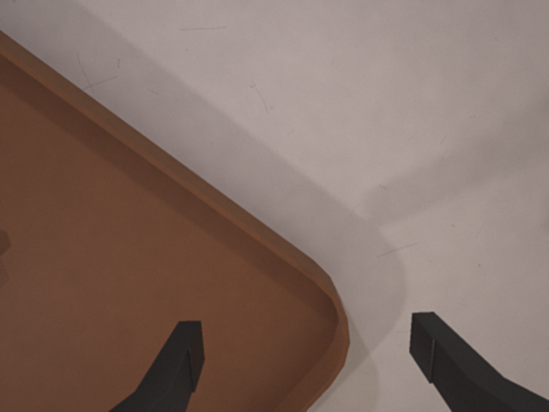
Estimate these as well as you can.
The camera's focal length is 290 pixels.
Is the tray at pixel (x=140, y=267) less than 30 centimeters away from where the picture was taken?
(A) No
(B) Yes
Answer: B
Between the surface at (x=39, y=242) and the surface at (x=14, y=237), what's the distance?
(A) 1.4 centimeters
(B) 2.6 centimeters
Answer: A
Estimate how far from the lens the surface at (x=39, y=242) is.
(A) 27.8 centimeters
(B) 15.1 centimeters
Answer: B
